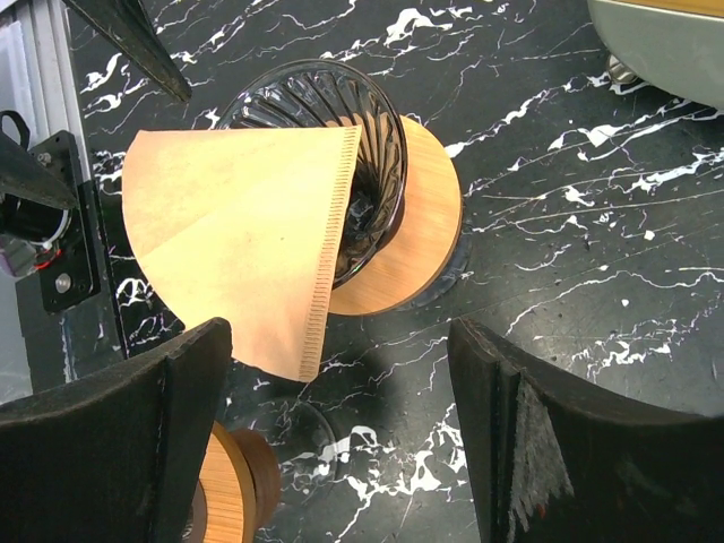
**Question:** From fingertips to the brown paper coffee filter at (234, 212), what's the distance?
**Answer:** 8.1 centimetres away.

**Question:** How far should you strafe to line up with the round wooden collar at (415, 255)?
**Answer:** Looks like 3.8 centimetres to the right.

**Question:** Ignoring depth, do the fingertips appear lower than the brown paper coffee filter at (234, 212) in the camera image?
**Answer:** Yes.

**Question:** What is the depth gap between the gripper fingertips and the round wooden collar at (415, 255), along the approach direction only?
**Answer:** The round wooden collar at (415, 255): 7.7 centimetres.

